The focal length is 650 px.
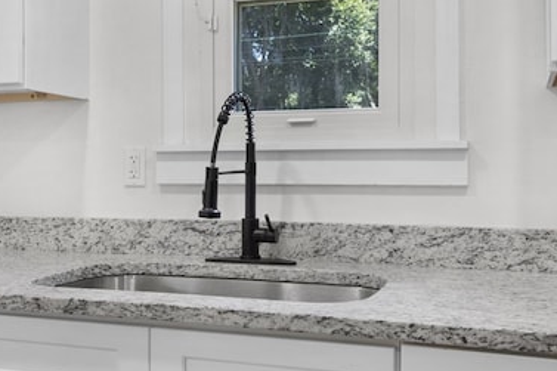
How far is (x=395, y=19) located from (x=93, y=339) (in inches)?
46.2

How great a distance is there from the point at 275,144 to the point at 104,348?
32.5 inches

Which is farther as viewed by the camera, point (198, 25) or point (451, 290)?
point (198, 25)

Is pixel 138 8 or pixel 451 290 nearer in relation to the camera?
pixel 451 290

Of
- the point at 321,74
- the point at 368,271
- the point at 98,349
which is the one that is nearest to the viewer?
the point at 98,349

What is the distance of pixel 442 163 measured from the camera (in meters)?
1.76

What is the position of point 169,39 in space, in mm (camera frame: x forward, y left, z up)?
(2007, 333, 443)

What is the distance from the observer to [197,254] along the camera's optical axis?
194 centimetres

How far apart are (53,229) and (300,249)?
81cm

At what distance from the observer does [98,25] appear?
2.08 metres

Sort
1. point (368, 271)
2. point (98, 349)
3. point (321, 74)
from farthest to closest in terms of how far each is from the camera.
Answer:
point (321, 74)
point (368, 271)
point (98, 349)

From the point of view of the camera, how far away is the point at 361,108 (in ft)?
6.22

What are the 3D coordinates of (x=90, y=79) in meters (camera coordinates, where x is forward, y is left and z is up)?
(2.08, 0.60, 0.34)

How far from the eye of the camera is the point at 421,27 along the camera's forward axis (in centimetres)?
182

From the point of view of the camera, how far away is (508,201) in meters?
1.72

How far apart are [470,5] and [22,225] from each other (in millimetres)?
1510

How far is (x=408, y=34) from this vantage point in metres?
1.83

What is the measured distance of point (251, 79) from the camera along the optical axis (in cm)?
200

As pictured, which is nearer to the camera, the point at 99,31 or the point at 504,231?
the point at 504,231

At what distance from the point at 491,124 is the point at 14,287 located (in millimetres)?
1241

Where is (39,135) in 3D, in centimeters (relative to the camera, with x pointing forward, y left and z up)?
(213, 78, 16)

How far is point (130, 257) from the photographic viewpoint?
1930 millimetres

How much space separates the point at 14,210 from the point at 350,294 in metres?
1.20
